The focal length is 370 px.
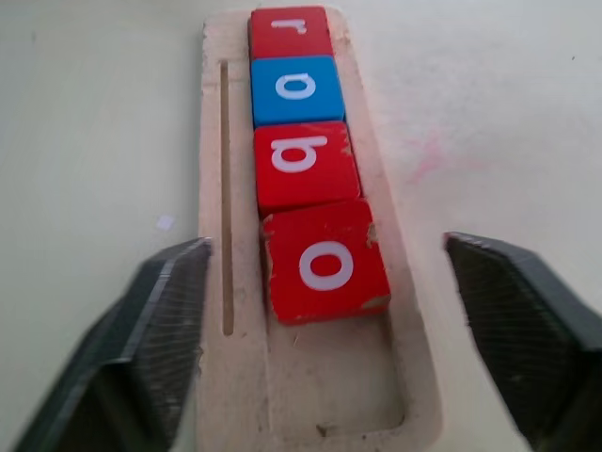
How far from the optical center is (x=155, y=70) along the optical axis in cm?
15.8

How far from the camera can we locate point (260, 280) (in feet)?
0.344

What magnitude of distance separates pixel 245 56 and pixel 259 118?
4.3 centimetres

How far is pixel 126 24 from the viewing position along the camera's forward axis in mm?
173

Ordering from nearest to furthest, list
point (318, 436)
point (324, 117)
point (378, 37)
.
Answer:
point (318, 436), point (324, 117), point (378, 37)

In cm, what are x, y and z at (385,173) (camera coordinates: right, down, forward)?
(2.9, -1.7, 12.3)

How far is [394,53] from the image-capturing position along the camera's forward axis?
0.527ft

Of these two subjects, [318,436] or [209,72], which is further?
[209,72]

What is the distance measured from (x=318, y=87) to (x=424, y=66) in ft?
0.185

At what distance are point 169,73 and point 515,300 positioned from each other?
151 millimetres

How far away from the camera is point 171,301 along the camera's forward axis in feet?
0.235

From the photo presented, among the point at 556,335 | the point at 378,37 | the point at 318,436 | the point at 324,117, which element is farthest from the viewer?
the point at 378,37

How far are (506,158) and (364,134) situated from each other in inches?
2.11

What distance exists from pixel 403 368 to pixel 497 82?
0.409ft

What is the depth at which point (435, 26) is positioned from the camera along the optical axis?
0.553ft

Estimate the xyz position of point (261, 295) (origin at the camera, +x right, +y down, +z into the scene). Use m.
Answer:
(-0.010, 0.019, 0.103)

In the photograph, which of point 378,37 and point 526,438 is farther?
point 378,37

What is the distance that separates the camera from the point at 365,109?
5.43 inches

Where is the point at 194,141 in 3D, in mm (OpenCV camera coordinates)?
(-38, -31, 139)

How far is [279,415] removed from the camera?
0.305 ft

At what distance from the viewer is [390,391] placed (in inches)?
3.77

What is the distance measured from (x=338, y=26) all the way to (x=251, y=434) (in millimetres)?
155

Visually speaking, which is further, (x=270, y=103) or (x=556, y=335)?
(x=270, y=103)
